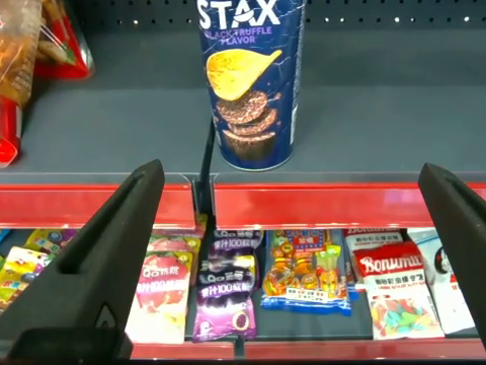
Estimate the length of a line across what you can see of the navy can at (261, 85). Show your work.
Real size: about 6.3 cm
Edges: (209, 85), (298, 85)
Apparent size = 298 - 209 = 89 px
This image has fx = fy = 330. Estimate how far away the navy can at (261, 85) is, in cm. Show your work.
Distance = focal length * real size / apparent size = 330 * 6.3 / 89 = 23.4 cm
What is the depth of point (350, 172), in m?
0.273
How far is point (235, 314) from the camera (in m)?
0.599
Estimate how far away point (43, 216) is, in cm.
29.8
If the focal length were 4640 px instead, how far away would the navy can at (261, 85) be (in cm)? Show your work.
Distance = focal length * real size / apparent size = 4640 * 6.3 / 89 = 328.4 cm
